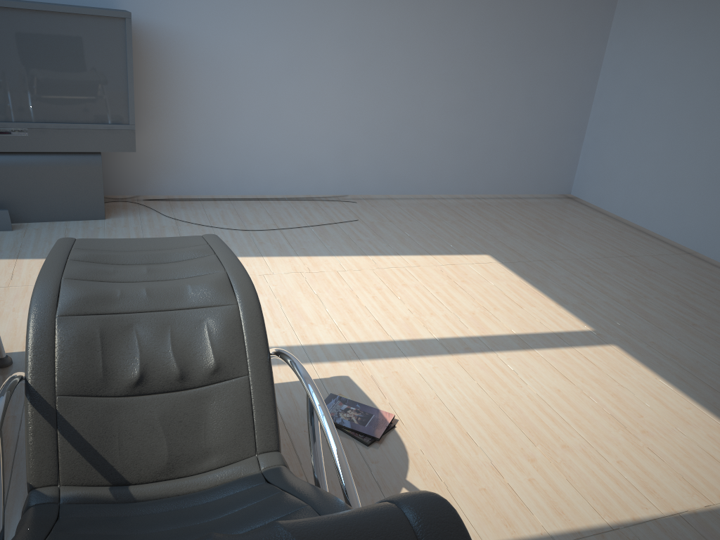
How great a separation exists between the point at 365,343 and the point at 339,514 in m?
2.38

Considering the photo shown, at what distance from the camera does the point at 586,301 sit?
163 inches

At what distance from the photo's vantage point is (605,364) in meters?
3.37

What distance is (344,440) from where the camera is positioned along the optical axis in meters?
2.55

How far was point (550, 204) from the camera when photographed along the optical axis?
634 cm

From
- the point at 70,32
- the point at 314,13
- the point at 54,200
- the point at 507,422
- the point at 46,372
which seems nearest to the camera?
the point at 46,372

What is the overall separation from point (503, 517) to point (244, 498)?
111 cm

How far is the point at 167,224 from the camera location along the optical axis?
15.3 feet

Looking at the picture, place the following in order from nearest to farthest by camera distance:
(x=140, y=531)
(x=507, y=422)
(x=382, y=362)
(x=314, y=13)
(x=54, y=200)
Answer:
(x=140, y=531)
(x=507, y=422)
(x=382, y=362)
(x=54, y=200)
(x=314, y=13)

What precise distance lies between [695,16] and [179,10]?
416 centimetres

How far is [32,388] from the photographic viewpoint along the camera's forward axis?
1759 millimetres

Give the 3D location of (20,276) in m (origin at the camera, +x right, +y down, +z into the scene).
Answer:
(-1.96, 0.04, 3.61)

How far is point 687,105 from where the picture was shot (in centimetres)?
529

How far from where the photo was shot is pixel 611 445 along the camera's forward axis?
2.71 m

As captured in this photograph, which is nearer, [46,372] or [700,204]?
[46,372]

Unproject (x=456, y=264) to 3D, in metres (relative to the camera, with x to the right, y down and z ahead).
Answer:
(0.70, -0.04, 4.53)

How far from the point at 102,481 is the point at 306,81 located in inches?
162

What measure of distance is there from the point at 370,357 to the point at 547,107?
4.02m

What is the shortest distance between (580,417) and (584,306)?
1331mm

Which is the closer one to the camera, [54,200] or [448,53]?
[54,200]

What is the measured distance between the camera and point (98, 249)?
7.77 ft

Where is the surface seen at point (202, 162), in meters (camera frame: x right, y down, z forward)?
(-1.31, -0.89, 5.17)

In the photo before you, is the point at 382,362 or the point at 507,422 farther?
the point at 382,362
